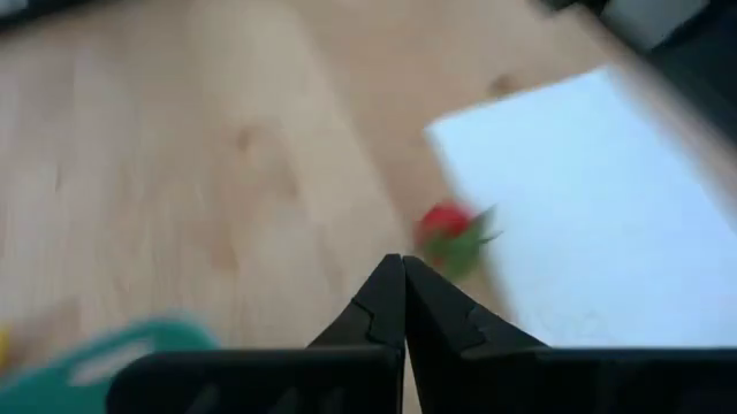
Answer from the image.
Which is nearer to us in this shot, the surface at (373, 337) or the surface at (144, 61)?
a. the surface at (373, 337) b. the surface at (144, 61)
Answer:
a
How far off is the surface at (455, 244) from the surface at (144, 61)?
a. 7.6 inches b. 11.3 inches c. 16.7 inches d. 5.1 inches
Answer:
b
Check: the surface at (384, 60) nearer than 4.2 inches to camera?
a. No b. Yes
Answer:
a
